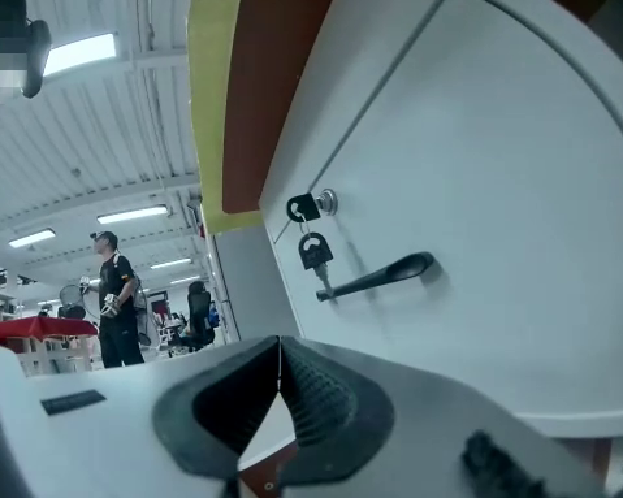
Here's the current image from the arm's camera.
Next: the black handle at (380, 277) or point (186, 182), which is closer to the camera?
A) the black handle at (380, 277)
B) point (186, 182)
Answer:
A) the black handle at (380, 277)
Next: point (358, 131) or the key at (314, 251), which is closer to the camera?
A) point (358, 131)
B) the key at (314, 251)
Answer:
A) point (358, 131)
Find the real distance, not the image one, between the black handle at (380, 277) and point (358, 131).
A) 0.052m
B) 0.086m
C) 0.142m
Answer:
B) 0.086m
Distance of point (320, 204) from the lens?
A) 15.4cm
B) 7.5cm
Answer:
A) 15.4cm
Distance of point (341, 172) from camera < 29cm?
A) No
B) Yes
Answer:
B) Yes
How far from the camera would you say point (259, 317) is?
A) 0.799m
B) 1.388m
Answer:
B) 1.388m
